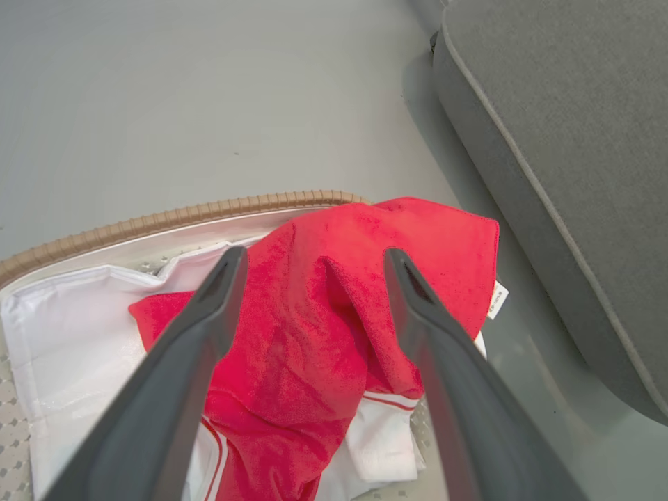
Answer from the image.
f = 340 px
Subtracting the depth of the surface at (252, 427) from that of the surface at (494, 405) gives -0.188 meters.
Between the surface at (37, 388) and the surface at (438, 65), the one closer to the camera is the surface at (37, 388).
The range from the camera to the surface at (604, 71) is 0.298 meters.
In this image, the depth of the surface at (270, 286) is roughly 0.229 meters.
